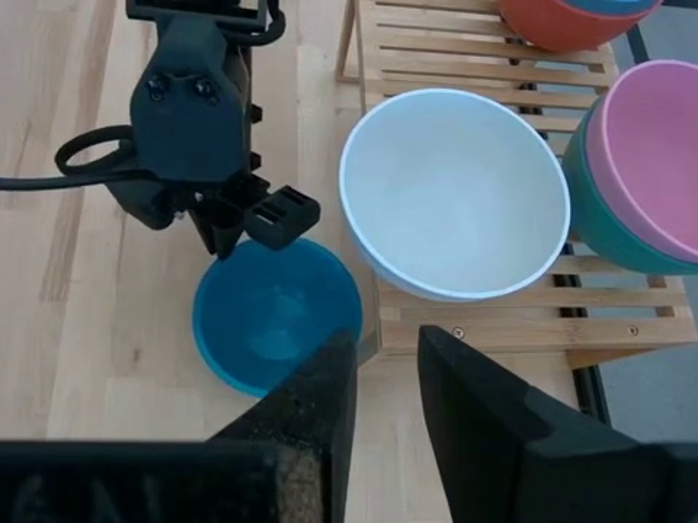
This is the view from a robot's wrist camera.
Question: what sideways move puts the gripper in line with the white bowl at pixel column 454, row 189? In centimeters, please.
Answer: The left/right displacement of the white bowl at pixel column 454, row 189 relative to the tool tip is 7.1 cm to the right.

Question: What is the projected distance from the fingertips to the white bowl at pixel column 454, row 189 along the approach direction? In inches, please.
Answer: The white bowl at pixel column 454, row 189 lies ahead of the gripper tips, along the gripper axis, by 9.8 in.

